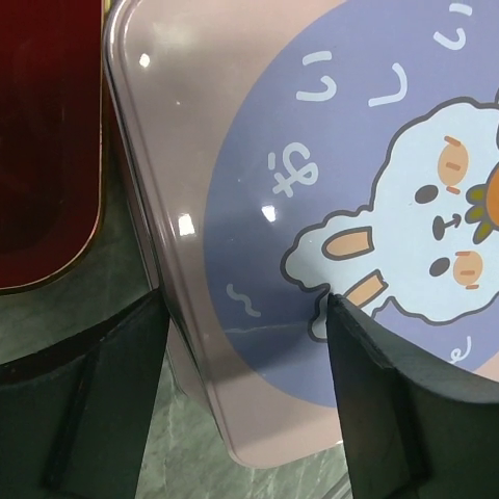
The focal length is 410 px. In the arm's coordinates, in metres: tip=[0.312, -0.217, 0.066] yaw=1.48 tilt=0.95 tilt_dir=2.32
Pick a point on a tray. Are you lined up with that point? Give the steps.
Tray: pixel (18, 168)
Going straight down, the gripper lands at: (248, 300)
Offset right in the picture ≈ -0.059 m
Offset up in the picture ≈ 0.047 m
Picture right, in the arm's axes = (cos(yaw), sin(yaw)) = (cos(1.48), sin(1.48)) = (0.091, 0.996)
Picture up, in the arm's axes = (-sin(yaw), cos(yaw)) = (-0.996, 0.091)
Move = offset right × picture right + offset up × picture up = -0.059 × (0.091, 0.996) + 0.047 × (-0.996, 0.091) = (-0.052, -0.054) m
Goal = tip + move = (0.312, -0.217) + (-0.052, -0.054) = (0.260, -0.271) m
Length of the move = √((-0.052)² + (-0.054)²) = 0.075 m
Lined up (within 0.02 m)? 0.075 ≥ 0.02, so no
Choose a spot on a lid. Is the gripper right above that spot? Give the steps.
Lid: pixel (324, 145)
Going straight down, the gripper lands at: (248, 300)
Offset right in the picture ≈ 0.016 m
Offset up in the picture ≈ 0.056 m
Picture right, in the arm's axes = (cos(yaw), sin(yaw)) = (cos(1.48), sin(1.48)) = (0.091, 0.996)
Picture up, in the arm's axes = (-sin(yaw), cos(yaw)) = (-0.996, 0.091)
Move = offset right × picture right + offset up × picture up = 0.016 × (0.091, 0.996) + 0.056 × (-0.996, 0.091) = (-0.054, 0.021) m
Goal = tip + move = (0.312, -0.217) + (-0.054, 0.021) = (0.258, -0.196) m
Length of the move = √((-0.054)² + 0.021²) = 0.058 m
Lined up (within 0.02 m)? 0.058 ≥ 0.02, so no
